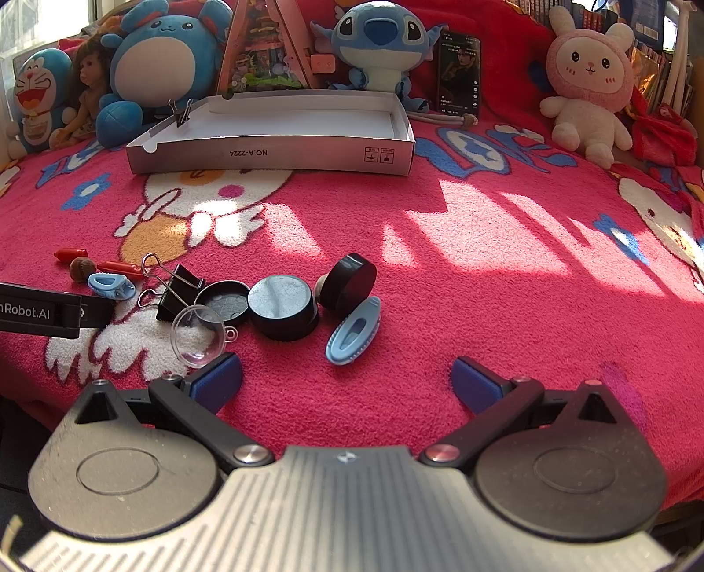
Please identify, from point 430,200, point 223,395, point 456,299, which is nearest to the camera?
point 223,395

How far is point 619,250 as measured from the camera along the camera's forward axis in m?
0.233

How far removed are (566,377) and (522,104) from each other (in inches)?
20.88

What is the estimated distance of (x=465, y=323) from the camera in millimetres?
172

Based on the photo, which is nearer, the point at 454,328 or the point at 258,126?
the point at 454,328

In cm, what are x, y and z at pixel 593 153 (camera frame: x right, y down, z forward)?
(38.4, -19.9, 37.9)

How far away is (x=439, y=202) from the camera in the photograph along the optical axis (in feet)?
0.868

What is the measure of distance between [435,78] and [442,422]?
540 mm

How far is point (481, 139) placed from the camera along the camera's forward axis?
1.294 feet

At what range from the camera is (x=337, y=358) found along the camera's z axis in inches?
5.76

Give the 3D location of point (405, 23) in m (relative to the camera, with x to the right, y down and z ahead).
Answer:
(0.082, -0.369, 0.360)

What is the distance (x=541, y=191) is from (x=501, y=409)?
1.012ft

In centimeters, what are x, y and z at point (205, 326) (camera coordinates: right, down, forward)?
(-7.6, 2.4, 16.2)

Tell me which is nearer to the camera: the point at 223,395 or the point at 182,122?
the point at 223,395

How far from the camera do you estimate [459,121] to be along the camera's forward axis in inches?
16.47

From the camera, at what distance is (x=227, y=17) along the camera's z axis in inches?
14.94

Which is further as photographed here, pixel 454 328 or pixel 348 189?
pixel 348 189

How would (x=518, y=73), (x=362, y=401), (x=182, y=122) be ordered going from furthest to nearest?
1. (x=518, y=73)
2. (x=182, y=122)
3. (x=362, y=401)

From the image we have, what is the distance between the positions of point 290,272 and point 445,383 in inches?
4.40

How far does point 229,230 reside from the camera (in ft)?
0.737

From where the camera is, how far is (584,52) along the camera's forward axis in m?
0.323

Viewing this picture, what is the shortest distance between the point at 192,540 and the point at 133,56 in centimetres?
60.2

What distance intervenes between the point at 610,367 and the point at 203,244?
27.9 cm
